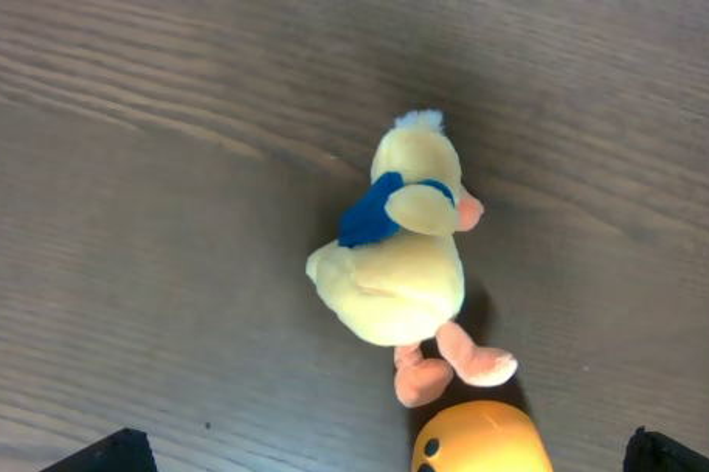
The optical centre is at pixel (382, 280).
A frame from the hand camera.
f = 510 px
[request] Estimate the camera-relative 3D coordinates of the orange toy animal. Units: centimeters. Axes: x right, y down, z forward.
[reply] (4.3, 8.1, 21.9)
[request] What is the position of the yellow plush duck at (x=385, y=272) relative to the gripper's fingertip point, as x, y, z in centimeters with camera axes x right, y down, z forward?
[reply] (0.2, -3.7, 13.2)
